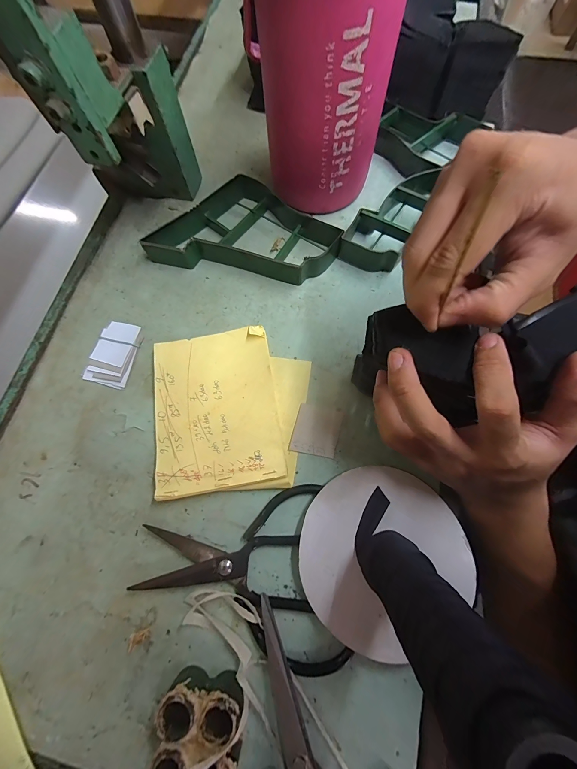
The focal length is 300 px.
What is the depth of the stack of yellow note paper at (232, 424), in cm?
28.5
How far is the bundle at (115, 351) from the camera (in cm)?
30.9
